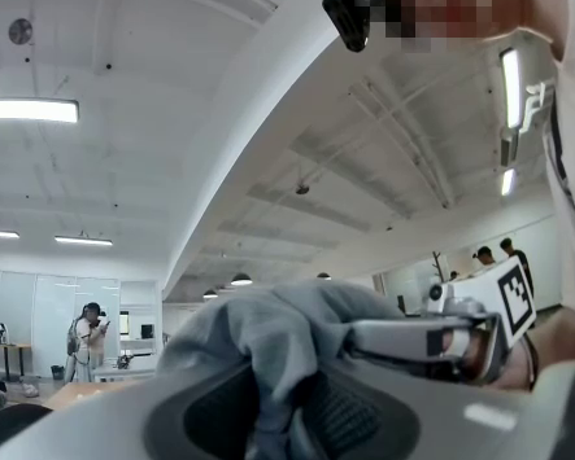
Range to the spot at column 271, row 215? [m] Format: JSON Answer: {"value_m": 5.10}
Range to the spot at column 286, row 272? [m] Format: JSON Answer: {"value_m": 8.16}
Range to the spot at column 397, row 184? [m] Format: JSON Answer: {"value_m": 4.21}
